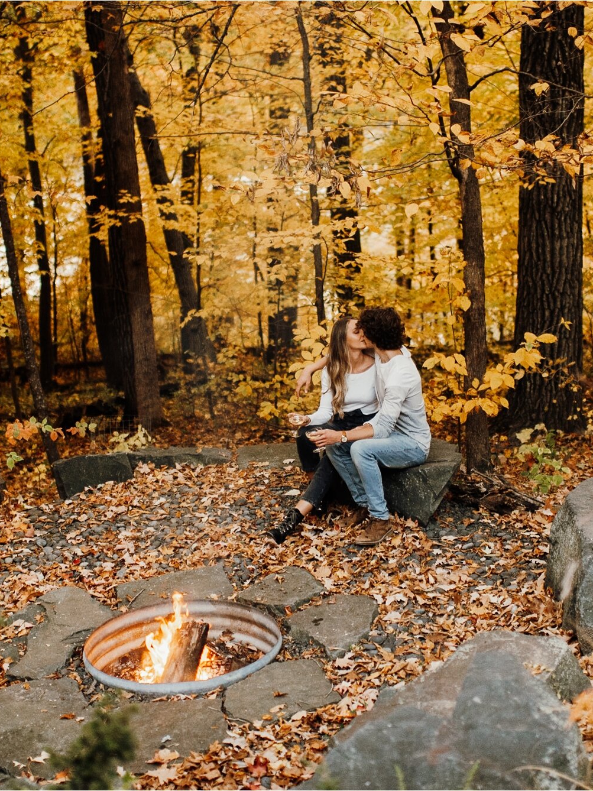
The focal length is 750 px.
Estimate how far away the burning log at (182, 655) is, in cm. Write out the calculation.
Endpoints: (193, 621), (176, 682)
True span ≈ 36.3 cm
Span in the image = √((193 − 176)² + (682 − 621)²) = 63 px
Distance = focal length × true span ÷ span in the image = 750 × 36.3 ÷ 63 = 432.1 cm
